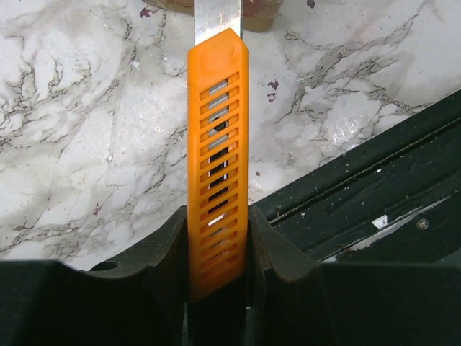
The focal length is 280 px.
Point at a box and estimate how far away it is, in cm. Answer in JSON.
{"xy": [264, 17], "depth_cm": 23.1}
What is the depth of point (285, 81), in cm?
26.9
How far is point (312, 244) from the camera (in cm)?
30.3
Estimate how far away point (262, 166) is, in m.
0.29
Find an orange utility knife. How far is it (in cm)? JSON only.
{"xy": [218, 58], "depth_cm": 10.2}
